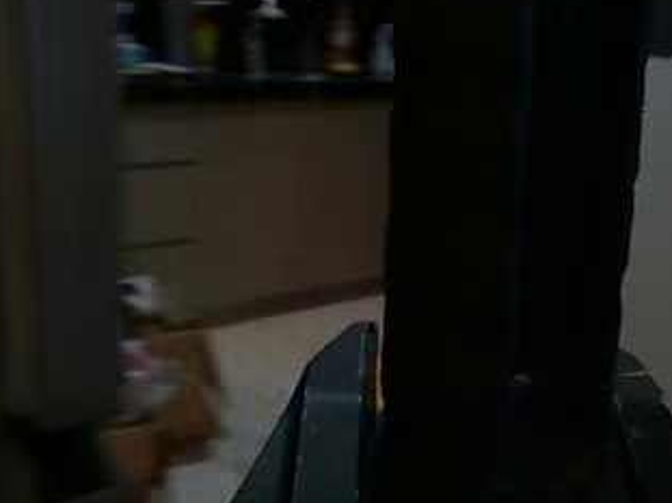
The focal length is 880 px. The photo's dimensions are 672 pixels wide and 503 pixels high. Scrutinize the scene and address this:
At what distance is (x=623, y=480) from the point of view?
75mm

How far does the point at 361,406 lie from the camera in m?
0.082

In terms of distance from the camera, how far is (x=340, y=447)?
0.256 feet

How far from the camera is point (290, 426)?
0.083 meters

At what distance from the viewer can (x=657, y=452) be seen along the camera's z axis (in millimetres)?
78
